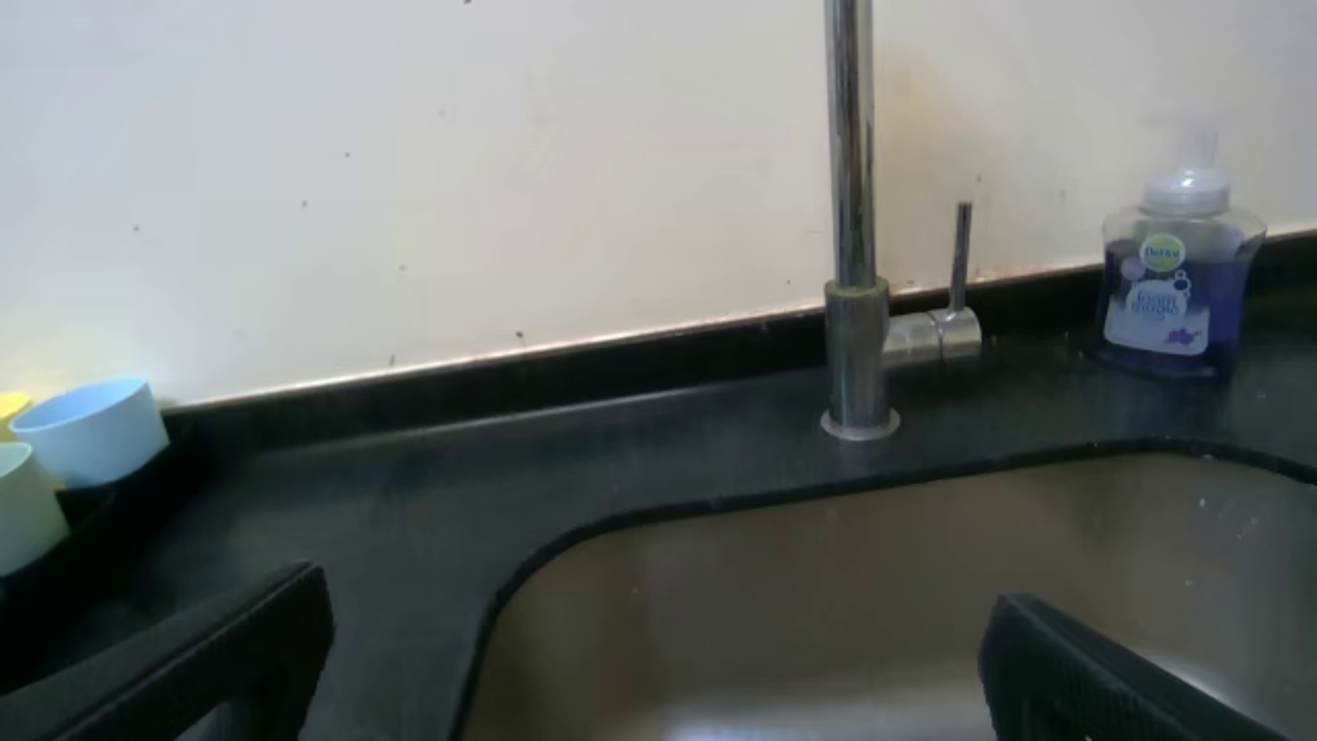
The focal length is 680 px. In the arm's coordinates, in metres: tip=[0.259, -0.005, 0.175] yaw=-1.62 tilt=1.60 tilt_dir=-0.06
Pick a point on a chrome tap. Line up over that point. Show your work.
Chrome tap: at (848, 227)
Where the gripper would land: below the picture
Error right in the picture ≈ 0.096 m
Error up in the picture ≈ 0.301 m
Picture right, in the arm's axes = (cos(yaw), sin(yaw)) = (cos(-1.62), sin(-1.62)) = (-0.049, -0.999)
Picture up, in the arm's axes = (-sin(yaw), cos(yaw)) = (0.999, -0.049)
Move = error right × picture right + error up × picture up = 0.096 × (-0.049, -0.999) + 0.301 × (0.999, -0.049) = (0.296, -0.111) m
New position = tip + move = (0.259, -0.005) + (0.296, -0.111) = (0.555, -0.116) m
Length of the move = √(0.296² + (-0.111)²) = 0.316 m
Lined up already (within 0.02 m)? 0.316 ≥ 0.02, so no
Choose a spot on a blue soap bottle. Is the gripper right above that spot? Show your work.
Blue soap bottle: at (1182, 262)
Where the gripper would land: below the picture
Error right in the picture ≈ 0.293 m
Error up in the picture ≈ 0.318 m
Picture right, in the arm's axes = (cos(yaw), sin(yaw)) = (cos(-1.62), sin(-1.62)) = (-0.049, -0.999)
Picture up, in the arm's axes = (-sin(yaw), cos(yaw)) = (0.999, -0.049)
Move = error right × picture right + error up × picture up = 0.293 × (-0.049, -0.999) + 0.318 × (0.999, -0.049) = (0.303, -0.308) m
New position = tip + move = (0.259, -0.005) + (0.303, -0.308) = (0.562, -0.313) m
Length of the move = √(0.303² + (-0.308)²) = 0.432 m
Lined up (within 0.02 m)? 0.432 ≥ 0.02, so no
